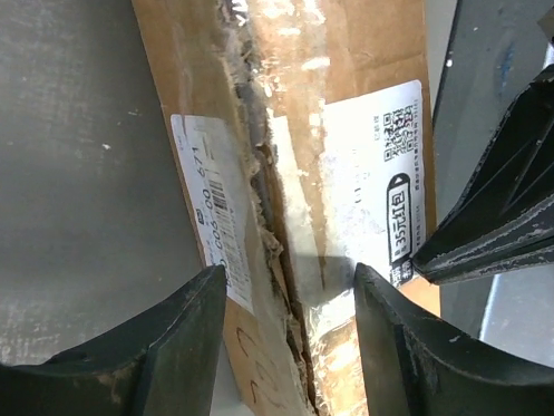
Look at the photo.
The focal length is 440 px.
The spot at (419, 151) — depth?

Around 15.3 cm.

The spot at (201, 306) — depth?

11.3 cm or so.

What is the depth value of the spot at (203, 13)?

Around 11.6 cm.

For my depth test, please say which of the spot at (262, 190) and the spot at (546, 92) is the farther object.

It's the spot at (546, 92).

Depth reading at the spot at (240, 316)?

Maybe 17.5 cm.

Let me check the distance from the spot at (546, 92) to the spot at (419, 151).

Roughly 5.0 cm in a straight line.

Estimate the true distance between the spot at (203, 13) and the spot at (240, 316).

Looks like 11.2 cm.

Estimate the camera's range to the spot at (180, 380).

9.2 cm or so.

